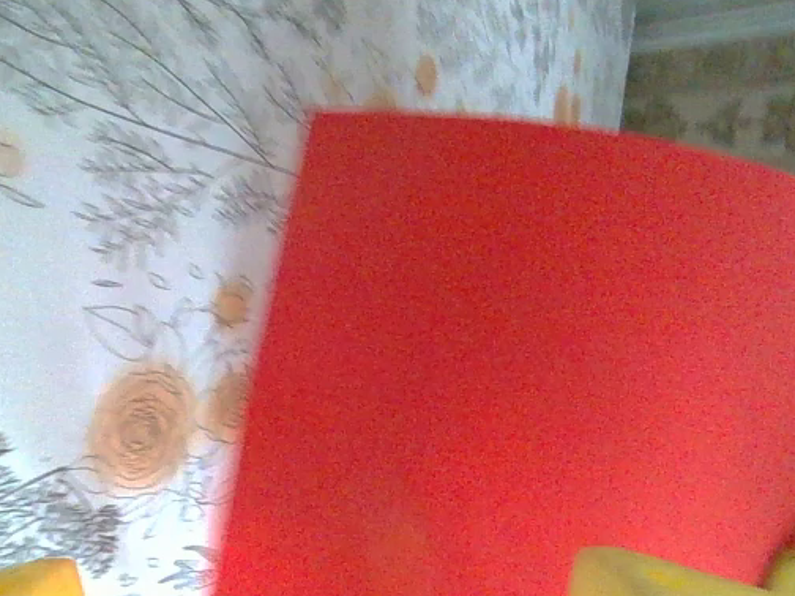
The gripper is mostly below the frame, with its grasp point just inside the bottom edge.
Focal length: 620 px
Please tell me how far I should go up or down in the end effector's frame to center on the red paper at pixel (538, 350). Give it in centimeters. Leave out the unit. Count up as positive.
0.8
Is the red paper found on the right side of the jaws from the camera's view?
Yes
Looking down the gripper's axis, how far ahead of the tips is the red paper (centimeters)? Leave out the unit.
6.8
